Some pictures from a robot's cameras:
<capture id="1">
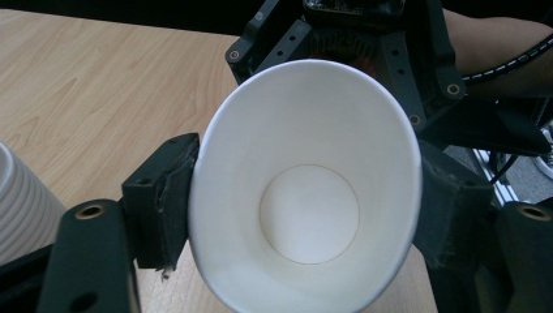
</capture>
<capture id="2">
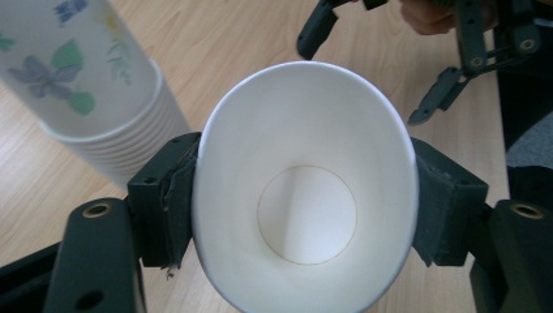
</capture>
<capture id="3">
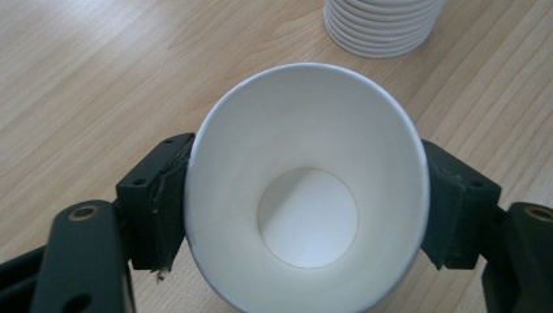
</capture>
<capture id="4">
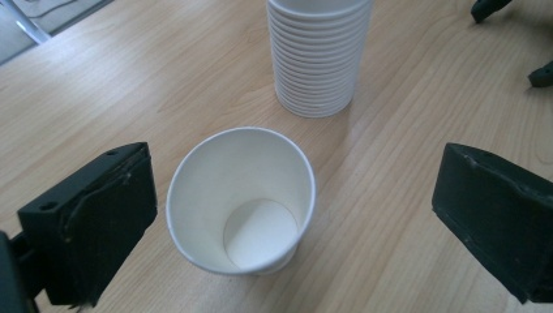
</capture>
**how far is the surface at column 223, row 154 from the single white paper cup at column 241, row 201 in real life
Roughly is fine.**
roughly 0.06 metres

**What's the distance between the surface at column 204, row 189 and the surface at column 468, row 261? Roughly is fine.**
roughly 0.18 metres

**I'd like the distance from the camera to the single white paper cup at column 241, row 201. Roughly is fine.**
roughly 0.22 metres

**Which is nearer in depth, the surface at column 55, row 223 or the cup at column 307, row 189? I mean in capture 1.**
the cup at column 307, row 189

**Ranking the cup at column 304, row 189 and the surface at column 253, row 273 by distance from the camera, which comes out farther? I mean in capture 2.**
the cup at column 304, row 189

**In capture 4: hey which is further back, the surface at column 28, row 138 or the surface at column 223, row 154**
the surface at column 28, row 138

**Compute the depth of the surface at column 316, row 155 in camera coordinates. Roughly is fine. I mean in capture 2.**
roughly 0.11 metres

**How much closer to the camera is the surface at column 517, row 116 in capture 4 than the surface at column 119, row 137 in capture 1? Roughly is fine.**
0.05 metres

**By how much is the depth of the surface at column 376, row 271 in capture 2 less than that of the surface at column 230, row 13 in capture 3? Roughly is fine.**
0.13 metres

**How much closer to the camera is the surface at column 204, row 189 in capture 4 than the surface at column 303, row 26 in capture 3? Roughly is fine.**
0.03 metres

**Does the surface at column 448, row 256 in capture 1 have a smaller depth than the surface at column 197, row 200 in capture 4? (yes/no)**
yes

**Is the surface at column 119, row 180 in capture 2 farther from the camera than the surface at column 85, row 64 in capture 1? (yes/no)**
no

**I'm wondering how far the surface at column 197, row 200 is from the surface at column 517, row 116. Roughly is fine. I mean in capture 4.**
roughly 0.27 metres

